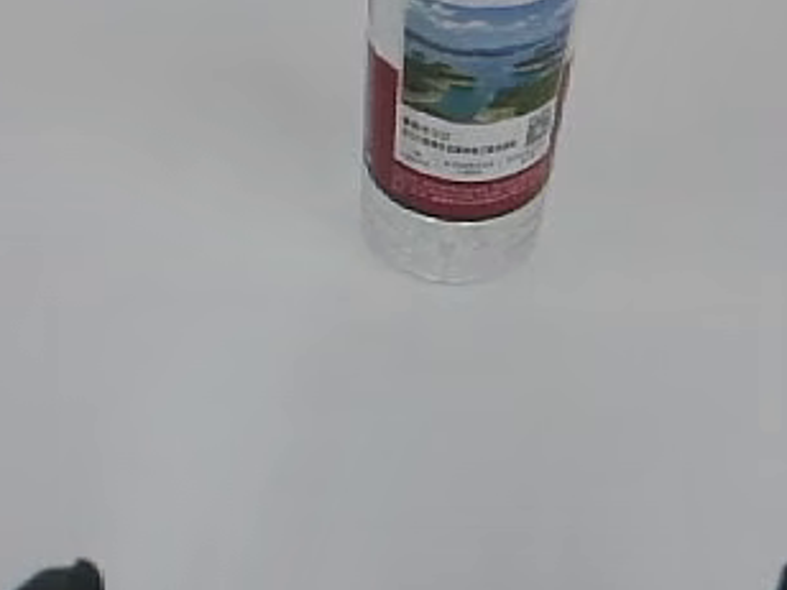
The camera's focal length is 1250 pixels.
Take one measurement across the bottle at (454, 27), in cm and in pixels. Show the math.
Physical size ≈ 5.7 cm
Edge pixels: (369, 24), (570, 33)
Size in the image = sqrt((570 - 369)^2 + (33 - 24)^2) = 201 px
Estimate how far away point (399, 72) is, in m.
0.355
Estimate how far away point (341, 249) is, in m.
0.428
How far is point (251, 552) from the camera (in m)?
0.359
